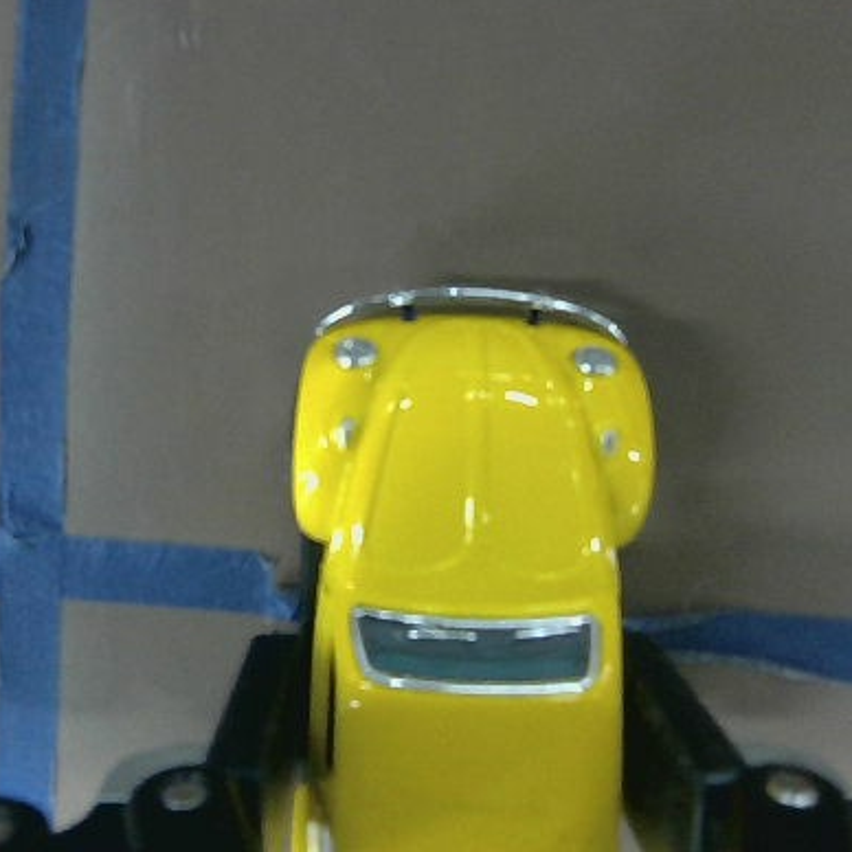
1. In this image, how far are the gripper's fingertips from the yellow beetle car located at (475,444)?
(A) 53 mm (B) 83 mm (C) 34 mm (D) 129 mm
A
